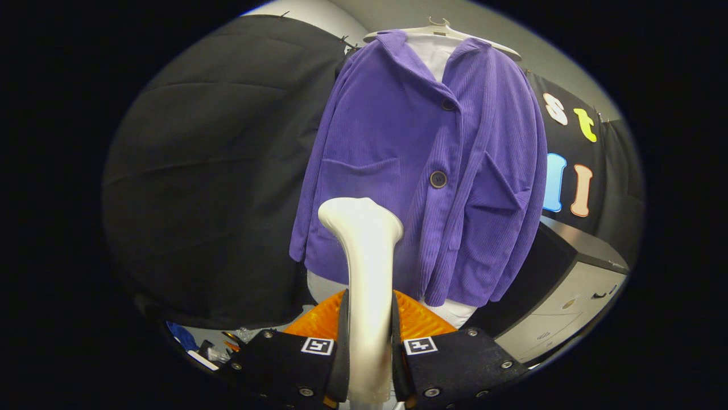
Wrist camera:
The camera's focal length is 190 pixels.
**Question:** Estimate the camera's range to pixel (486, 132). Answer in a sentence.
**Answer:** I'd estimate 0.178 meters.

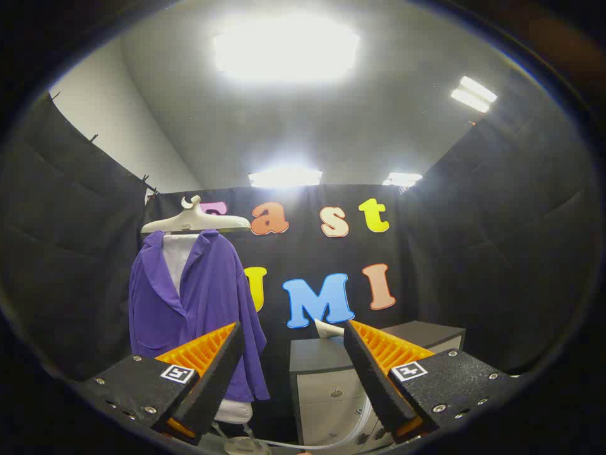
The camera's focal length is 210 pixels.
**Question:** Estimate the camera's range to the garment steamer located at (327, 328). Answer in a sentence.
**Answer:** I'd estimate 0.683 meters.

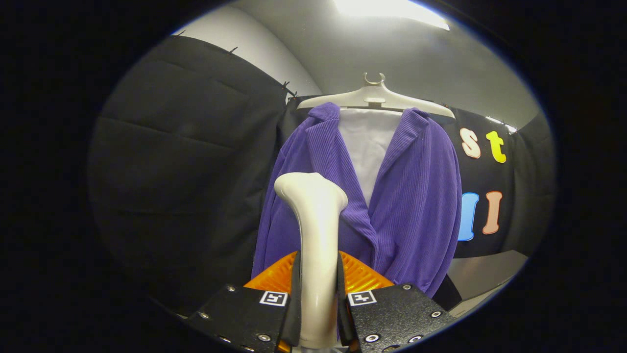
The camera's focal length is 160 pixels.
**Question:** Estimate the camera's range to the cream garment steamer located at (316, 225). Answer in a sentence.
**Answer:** I'd estimate 0.132 meters.

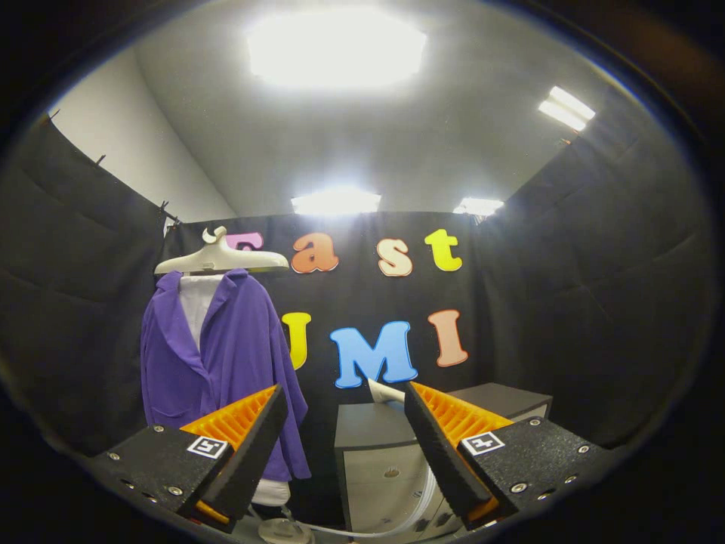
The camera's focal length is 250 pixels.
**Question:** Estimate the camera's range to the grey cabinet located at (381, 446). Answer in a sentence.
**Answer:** I'd estimate 0.366 meters.

